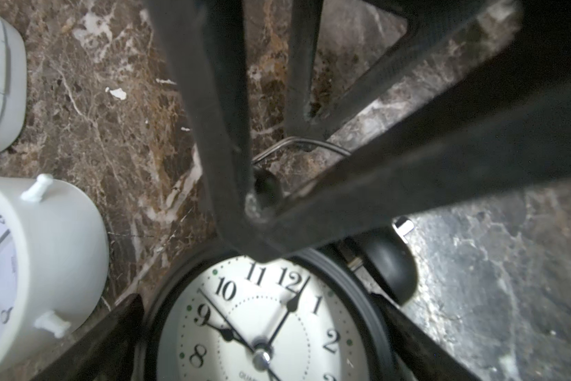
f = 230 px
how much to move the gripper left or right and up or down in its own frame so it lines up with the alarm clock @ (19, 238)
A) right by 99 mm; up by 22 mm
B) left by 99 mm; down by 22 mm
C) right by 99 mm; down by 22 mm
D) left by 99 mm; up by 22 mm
D) left by 99 mm; up by 22 mm
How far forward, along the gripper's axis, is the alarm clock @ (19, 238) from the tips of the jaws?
12 mm
